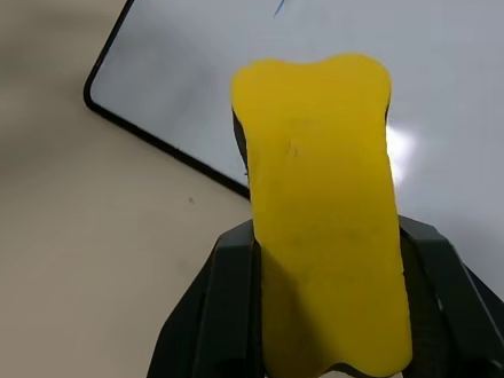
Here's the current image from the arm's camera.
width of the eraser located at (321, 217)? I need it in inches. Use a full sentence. The eraser located at (321, 217) is approximately 1.0 in in width.
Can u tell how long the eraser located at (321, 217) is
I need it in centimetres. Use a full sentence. Measured along its longest side, the eraser located at (321, 217) is about 5.9 cm.
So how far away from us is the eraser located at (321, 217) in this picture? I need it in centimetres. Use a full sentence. Looking through the camera, the eraser located at (321, 217) is about 8.2 cm away.
